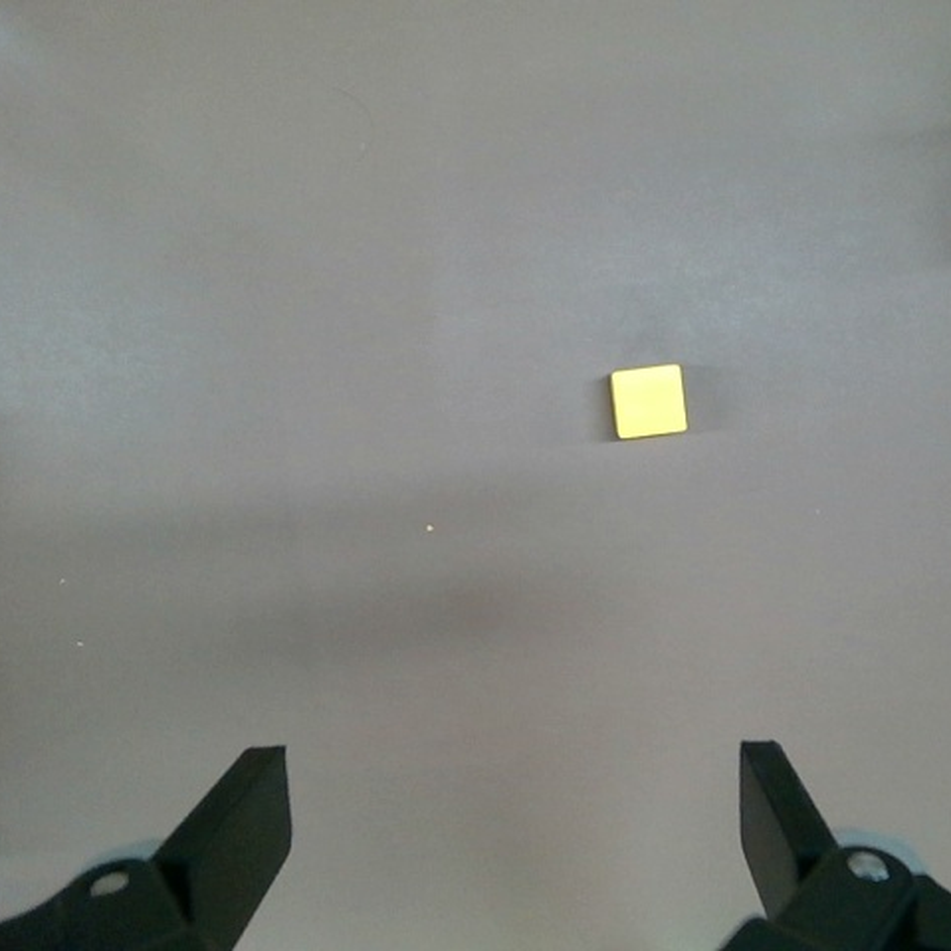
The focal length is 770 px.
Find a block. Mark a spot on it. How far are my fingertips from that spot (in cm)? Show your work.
Where the fingertips would meet: pixel (515, 757), depth: about 16.4 cm
Block: pixel (648, 405), depth: about 57.0 cm
Ahead = object depth - fingertip depth = 57.0 - 16.4 = 40.6 cm
Right of the fingertips: about 7.2 cm
Down from the fingertips: about -11.4 cm
Straight-line distance = sqrt(ahead^2 + right^2 + down^2) = sqrt(40.6^2 + 7.2^2 + (-11.4)^2) = 42.8 cm
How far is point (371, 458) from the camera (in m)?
0.61
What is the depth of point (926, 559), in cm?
61.4
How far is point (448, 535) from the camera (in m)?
0.62
